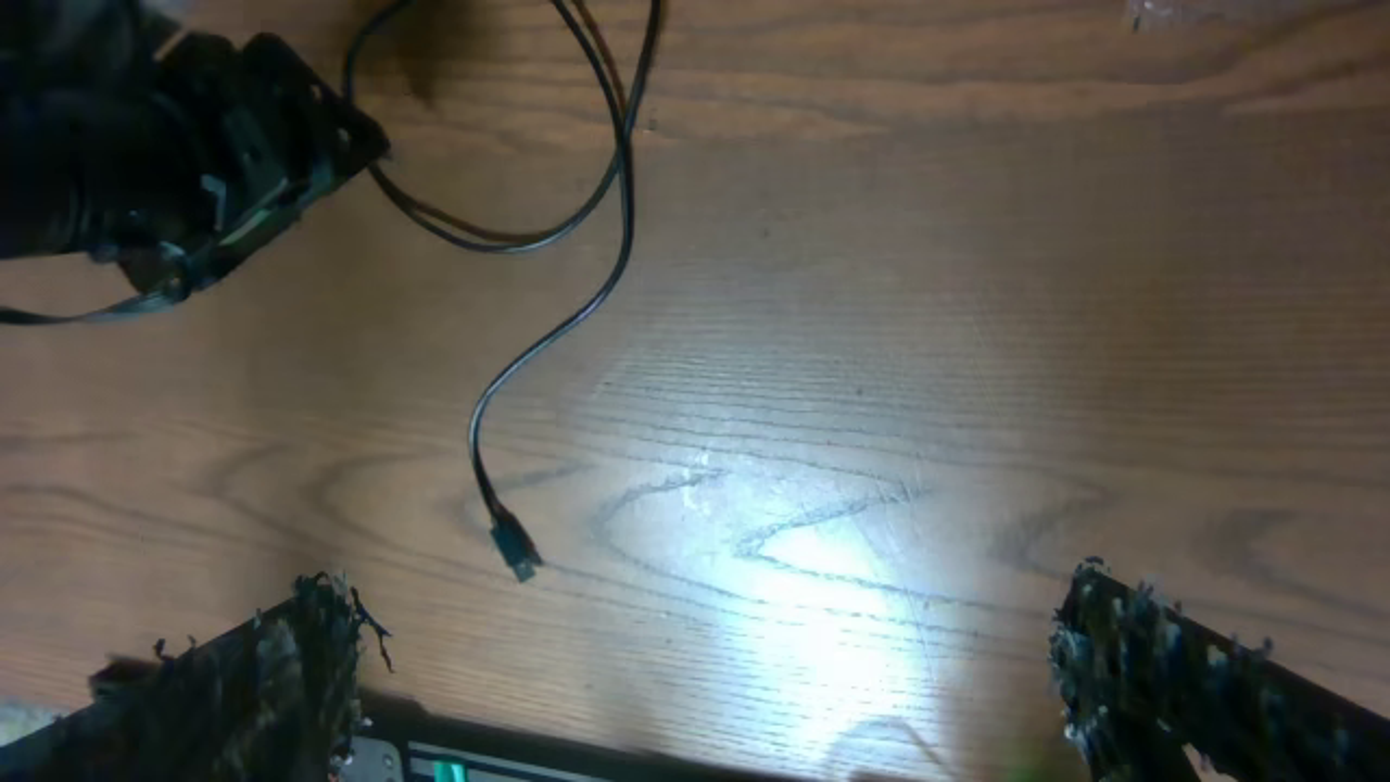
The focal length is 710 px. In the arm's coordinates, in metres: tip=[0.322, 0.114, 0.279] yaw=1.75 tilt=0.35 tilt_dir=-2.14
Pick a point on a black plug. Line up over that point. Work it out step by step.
Black plug: at (509, 533)
Where the gripper would land: (833, 353)
Offset right in the image ≈ -0.196 m
Offset up in the image ≈ -0.123 m
Image right, in the arm's axes = (cos(yaw), sin(yaw)) = (cos(1.75), sin(1.75)) = (-0.178, 0.984)
Image up, in the arm's axes = (-sin(yaw), cos(yaw)) = (-0.984, -0.178)
Move = offset right * image right + offset up * image up = -0.196 * (-0.178, 0.984) + (-0.123) * (-0.984, -0.178) = (0.156, -0.171) m
Goal = tip + move = (0.322, 0.114) + (0.156, -0.171) = (0.478, -0.057) m
Length of the move = sqrt(0.156^2 + (-0.171)^2) = 0.231 m
Lined up already (within 0.02 m)? 0.231 >= 0.02, so no
